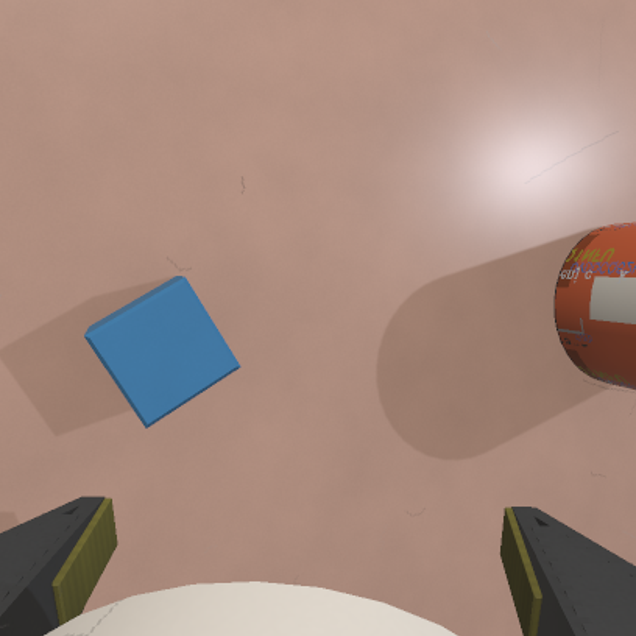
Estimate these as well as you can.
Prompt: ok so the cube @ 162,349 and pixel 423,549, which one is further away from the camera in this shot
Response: pixel 423,549

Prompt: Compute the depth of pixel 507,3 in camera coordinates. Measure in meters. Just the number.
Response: 0.252

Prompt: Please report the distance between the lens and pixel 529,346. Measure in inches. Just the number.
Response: 10.6

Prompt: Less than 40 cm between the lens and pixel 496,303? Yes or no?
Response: yes

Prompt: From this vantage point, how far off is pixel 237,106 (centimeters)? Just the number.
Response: 22.2

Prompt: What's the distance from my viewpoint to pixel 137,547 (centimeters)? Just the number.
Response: 22.5

